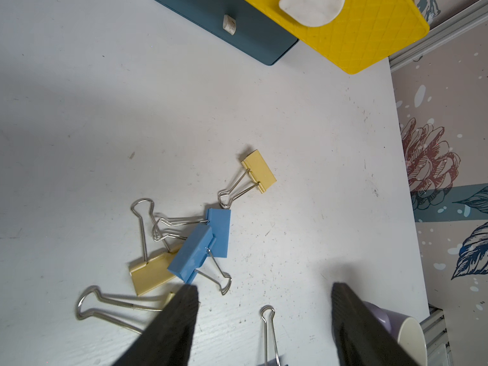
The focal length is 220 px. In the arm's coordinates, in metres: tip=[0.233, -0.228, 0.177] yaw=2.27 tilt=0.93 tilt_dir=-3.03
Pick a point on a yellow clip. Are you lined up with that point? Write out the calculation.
Yellow clip: at (151, 276)
Spot straight below the gripper: (175, 259)
Offset right in the image ~ -0.018 m
Offset up in the image ~ -0.014 m
Image right, in the arm's axes = (cos(yaw), sin(yaw)) = (cos(2.27), sin(2.27)) = (-0.644, 0.765)
Image up, in the arm's axes = (-sin(yaw), cos(yaw)) = (-0.765, -0.644)
Move = offset right * image right + offset up * image up = -0.018 * (-0.644, 0.765) + (-0.014) * (-0.765, -0.644) = (0.022, -0.005) m
Goal = tip + move = (0.233, -0.228) + (0.022, -0.005) = (0.255, -0.233) m
Distance to move = sqrt(0.022**2 + (-0.005)**2) = 0.023 m
Lined up (within 0.02 m)? 0.023 >= 0.02, so no
